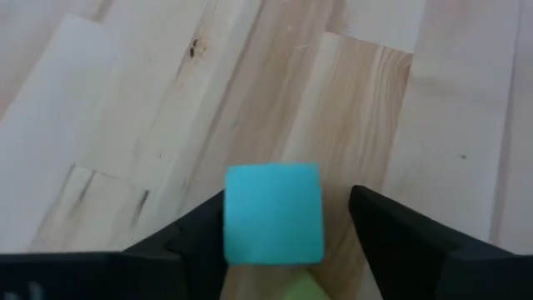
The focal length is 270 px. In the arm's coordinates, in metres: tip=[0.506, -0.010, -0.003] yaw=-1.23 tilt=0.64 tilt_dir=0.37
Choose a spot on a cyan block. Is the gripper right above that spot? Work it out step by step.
Cyan block: at (272, 204)
Spot straight below the gripper: (294, 199)
Gap right in the image: about -0.008 m
Gap up in the image: about -0.006 m
Image right, in the arm's axes = (cos(yaw), sin(yaw)) = (cos(-1.23), sin(-1.23)) = (0.334, -0.942)
Image up, in the arm's axes = (-sin(yaw), cos(yaw)) = (0.942, 0.334)
Move = gap right * image right + gap up * image up = -0.008 * (0.334, -0.942) + (-0.006) * (0.942, 0.334) = (-0.008, 0.006) m
Goal = tip + move = (0.506, -0.010) + (-0.008, 0.006) = (0.498, -0.004) m
Distance to move = sqrt((-0.008)^2 + 0.006^2) = 0.010 m
Lined up (within 0.02 m)? 0.010 < 0.02, so yes
